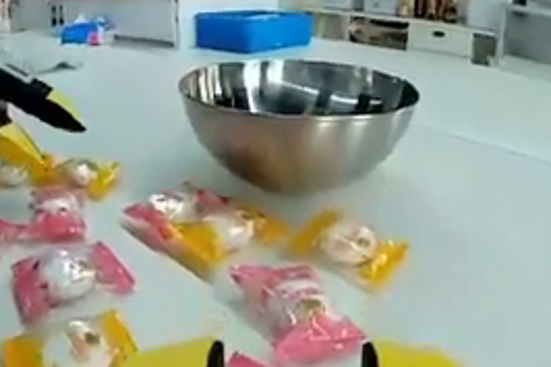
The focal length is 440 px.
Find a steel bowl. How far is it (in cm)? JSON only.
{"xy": [293, 125], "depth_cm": 28.0}
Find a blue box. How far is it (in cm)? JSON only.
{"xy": [245, 32], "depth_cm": 100.2}
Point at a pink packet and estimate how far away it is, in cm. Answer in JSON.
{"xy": [56, 276], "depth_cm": 21.7}
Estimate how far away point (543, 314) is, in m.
0.218
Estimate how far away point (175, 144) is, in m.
0.464
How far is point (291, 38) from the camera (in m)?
1.131
